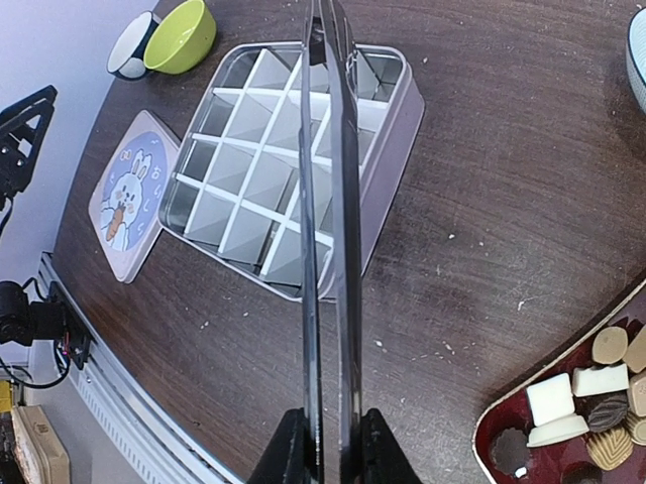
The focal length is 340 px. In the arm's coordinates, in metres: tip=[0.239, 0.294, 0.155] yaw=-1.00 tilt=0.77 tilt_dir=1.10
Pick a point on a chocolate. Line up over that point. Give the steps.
Chocolate: at (508, 451)
Where the gripper would land: (425, 360)
Offset right in the image ≈ 0.058 m
Offset up in the image ≈ -0.058 m
Image right, in the arm's axes = (cos(yaw), sin(yaw)) = (cos(-1.00), sin(-1.00)) = (0.540, -0.841)
Image up, in the arm's axes = (-sin(yaw), cos(yaw)) = (0.841, 0.540)
Move = offset right * image right + offset up * image up = 0.058 * (0.540, -0.841) + (-0.058) * (0.841, 0.540) = (-0.017, -0.080) m
Goal = tip + move = (0.239, 0.294) + (-0.017, -0.080) = (0.222, 0.214) m
Distance to move = sqrt((-0.017)^2 + (-0.080)^2) = 0.082 m
Lined up before moving (within 0.02 m)? 0.082 >= 0.02, so no
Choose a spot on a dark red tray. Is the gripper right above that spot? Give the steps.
Dark red tray: at (550, 463)
Where the gripper would land: (425, 360)
Offset right in the image ≈ 0.090 m
Offset up in the image ≈ -0.079 m
Image right, in the arm's axes = (cos(yaw), sin(yaw)) = (cos(-1.00), sin(-1.00)) = (0.540, -0.841)
Image up, in the arm's axes = (-sin(yaw), cos(yaw)) = (0.841, 0.540)
Move = offset right * image right + offset up * image up = 0.090 * (0.540, -0.841) + (-0.079) * (0.841, 0.540) = (-0.018, -0.118) m
Goal = tip + move = (0.239, 0.294) + (-0.018, -0.118) = (0.221, 0.176) m
Distance to move = sqrt((-0.018)^2 + (-0.118)^2) = 0.119 m
Lined up (within 0.02 m)? 0.119 >= 0.02, so no
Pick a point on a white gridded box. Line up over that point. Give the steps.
White gridded box: at (254, 103)
Where the gripper would land: (425, 360)
Offset right in the image ≈ -0.115 m
Offset up in the image ≈ 0.207 m
Image right, in the arm's axes = (cos(yaw), sin(yaw)) = (cos(-1.00), sin(-1.00)) = (0.540, -0.841)
Image up, in the arm's axes = (-sin(yaw), cos(yaw)) = (0.841, 0.540)
Move = offset right * image right + offset up * image up = -0.115 * (0.540, -0.841) + 0.207 * (0.841, 0.540) = (0.112, 0.208) m
Goal = tip + move = (0.239, 0.294) + (0.112, 0.208) = (0.351, 0.502) m
Distance to move = sqrt(0.112^2 + 0.208^2) = 0.236 m
Lined up before moving (within 0.02 m)? 0.236 >= 0.02, so no
